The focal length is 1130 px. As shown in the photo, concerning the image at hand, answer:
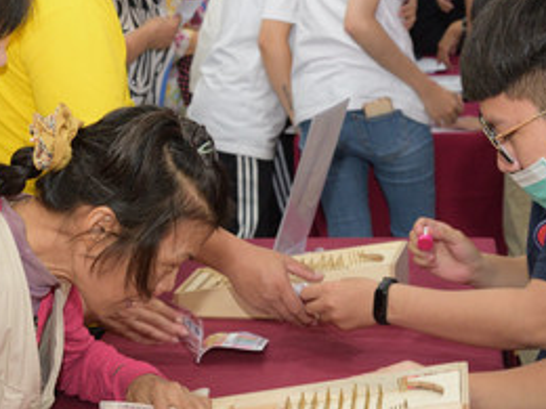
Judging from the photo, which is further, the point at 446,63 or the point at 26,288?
the point at 446,63

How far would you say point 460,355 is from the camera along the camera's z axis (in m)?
1.79

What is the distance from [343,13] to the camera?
2938 millimetres

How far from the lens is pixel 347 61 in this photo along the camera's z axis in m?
2.95

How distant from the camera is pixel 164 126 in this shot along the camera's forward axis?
1.58 metres

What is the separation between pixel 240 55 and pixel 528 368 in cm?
174

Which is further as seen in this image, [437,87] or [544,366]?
[437,87]

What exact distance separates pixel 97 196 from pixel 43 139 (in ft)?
0.36

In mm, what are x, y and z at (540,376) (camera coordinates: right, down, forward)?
(373, 239, 1622)

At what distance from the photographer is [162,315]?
180cm

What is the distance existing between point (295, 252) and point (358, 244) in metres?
0.22

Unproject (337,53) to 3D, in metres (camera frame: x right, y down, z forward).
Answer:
(0.17, -0.40, 2.97)

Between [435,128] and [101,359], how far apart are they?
175cm

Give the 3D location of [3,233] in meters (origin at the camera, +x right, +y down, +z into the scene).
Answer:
(-0.36, 0.04, 1.49)

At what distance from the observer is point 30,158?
1.54 metres

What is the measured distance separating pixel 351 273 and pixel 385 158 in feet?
3.33

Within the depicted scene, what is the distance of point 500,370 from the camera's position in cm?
172

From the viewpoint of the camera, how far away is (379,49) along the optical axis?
2879mm

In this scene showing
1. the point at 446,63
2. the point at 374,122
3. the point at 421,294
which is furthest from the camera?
the point at 446,63

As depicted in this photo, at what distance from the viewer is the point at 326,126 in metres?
2.09

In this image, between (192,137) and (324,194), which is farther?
(324,194)

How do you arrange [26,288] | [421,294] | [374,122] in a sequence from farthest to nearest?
[374,122] → [421,294] → [26,288]

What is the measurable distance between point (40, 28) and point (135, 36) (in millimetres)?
835
